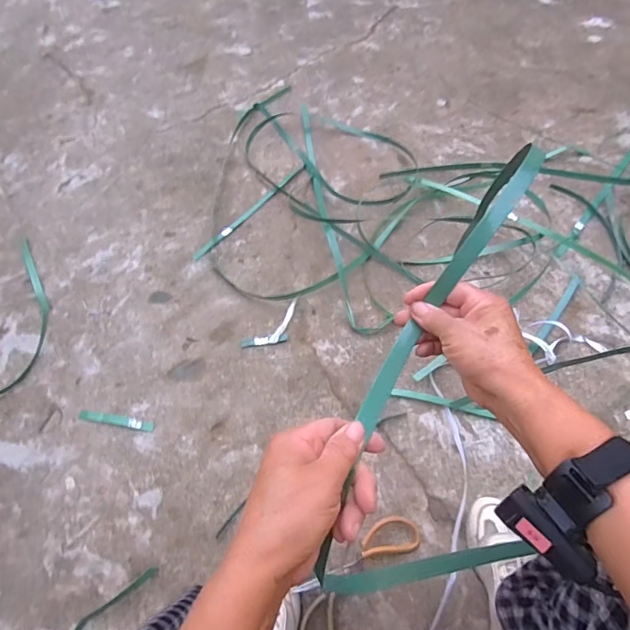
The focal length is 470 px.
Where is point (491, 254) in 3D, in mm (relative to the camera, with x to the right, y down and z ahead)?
(400, -137, 1061)

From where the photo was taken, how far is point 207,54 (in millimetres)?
1611

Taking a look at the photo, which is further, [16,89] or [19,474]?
[16,89]

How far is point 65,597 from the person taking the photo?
736mm

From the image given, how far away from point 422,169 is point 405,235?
0.771 feet

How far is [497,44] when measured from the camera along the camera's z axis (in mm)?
1512

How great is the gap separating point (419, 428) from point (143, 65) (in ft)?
4.830

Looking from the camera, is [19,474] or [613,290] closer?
[19,474]

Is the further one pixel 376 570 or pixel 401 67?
pixel 401 67

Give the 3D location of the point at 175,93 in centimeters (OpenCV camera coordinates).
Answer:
(-44.5, -70.6, 148.8)

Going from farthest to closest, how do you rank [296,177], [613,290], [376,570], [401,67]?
[401,67] → [296,177] → [613,290] → [376,570]

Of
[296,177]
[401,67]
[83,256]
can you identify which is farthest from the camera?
[401,67]

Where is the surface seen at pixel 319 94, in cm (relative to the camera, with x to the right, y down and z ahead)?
(1.4, -68.3, 144.2)

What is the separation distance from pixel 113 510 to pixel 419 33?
1651mm

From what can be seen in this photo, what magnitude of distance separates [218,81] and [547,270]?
1.170 meters

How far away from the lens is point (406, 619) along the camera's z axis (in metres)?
0.689

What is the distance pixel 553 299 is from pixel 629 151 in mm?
533

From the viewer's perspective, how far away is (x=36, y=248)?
1148 mm

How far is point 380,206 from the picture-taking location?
3.735 feet

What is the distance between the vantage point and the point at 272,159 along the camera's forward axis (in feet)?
4.212

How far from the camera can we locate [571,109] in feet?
4.296

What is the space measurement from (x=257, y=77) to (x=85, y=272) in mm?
880

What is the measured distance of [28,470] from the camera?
2.787 ft
